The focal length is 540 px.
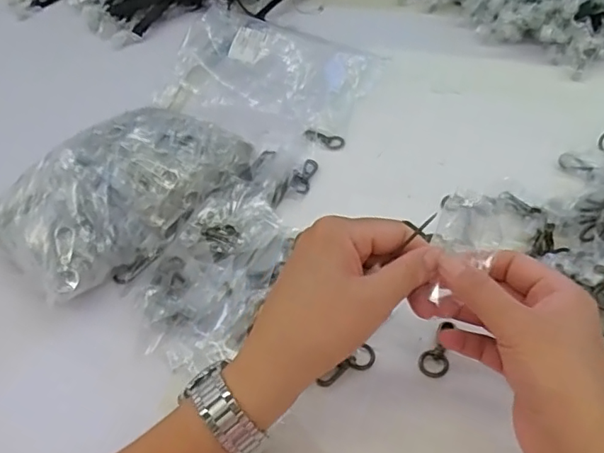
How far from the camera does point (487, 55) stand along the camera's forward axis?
2.326ft

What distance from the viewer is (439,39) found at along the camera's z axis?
2.488 ft

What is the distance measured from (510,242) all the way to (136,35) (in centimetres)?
64.5

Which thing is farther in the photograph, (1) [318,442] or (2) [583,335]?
(1) [318,442]

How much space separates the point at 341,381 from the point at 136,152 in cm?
28.9

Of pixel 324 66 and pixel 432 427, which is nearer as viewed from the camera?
pixel 432 427

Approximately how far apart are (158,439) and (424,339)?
0.702 ft

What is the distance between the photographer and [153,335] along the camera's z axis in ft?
1.47

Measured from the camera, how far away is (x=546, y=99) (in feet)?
2.07

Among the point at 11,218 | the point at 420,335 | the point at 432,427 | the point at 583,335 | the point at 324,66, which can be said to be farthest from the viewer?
the point at 324,66

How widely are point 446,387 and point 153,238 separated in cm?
29.4

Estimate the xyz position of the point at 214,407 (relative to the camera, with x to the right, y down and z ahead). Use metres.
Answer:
(-0.050, 0.103, 0.307)

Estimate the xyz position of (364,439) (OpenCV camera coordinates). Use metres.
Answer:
(0.045, 0.152, 0.381)

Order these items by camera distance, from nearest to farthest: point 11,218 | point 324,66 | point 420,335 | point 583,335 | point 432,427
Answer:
point 583,335
point 432,427
point 420,335
point 11,218
point 324,66

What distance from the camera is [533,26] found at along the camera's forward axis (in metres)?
0.68

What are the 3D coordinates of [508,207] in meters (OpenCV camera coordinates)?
(0.198, -0.019, 0.508)

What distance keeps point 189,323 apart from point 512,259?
0.831 ft

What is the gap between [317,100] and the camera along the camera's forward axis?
62.8 centimetres

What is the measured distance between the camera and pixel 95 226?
47.6 centimetres

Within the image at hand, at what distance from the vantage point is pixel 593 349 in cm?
29.5

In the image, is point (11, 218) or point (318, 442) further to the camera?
point (11, 218)

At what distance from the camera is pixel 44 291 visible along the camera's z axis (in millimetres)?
451

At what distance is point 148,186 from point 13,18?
0.61 meters
